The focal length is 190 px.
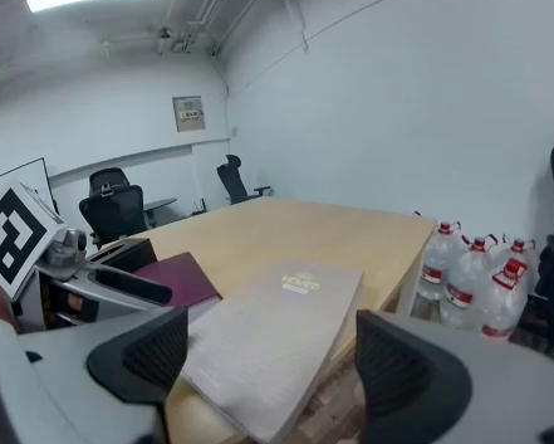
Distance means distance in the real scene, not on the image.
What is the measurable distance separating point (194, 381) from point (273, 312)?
0.398ft

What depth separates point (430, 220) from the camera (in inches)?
19.95

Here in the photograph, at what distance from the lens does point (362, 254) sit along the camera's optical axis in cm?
40.3

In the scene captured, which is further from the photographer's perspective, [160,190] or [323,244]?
[160,190]

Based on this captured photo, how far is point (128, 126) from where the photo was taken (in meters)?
1.991

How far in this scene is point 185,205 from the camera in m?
2.766

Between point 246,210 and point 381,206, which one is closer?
point 246,210

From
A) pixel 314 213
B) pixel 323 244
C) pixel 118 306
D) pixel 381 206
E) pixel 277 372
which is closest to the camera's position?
pixel 118 306

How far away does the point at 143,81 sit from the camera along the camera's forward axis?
1936 millimetres

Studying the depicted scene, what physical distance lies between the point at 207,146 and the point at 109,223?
79.26 inches

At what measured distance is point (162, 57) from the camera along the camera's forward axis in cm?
197.6

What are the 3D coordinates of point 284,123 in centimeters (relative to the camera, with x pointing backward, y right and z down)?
(-195.2, 9.0, -108.6)

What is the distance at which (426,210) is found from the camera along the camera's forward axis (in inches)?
44.87

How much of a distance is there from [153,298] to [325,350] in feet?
0.679

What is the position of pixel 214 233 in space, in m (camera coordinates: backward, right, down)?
(-0.684, -0.235, 0.043)

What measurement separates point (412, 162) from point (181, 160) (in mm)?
2859

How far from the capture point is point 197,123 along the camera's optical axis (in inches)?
100.96

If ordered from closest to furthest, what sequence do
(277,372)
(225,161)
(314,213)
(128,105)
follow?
(277,372), (314,213), (128,105), (225,161)

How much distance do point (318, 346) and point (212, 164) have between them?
3102 millimetres

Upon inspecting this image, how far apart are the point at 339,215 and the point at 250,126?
2.259 m

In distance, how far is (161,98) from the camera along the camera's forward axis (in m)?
2.156

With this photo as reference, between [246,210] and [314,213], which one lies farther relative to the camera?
[246,210]

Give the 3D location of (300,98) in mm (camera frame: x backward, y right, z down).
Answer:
(-1677, 246, -1222)
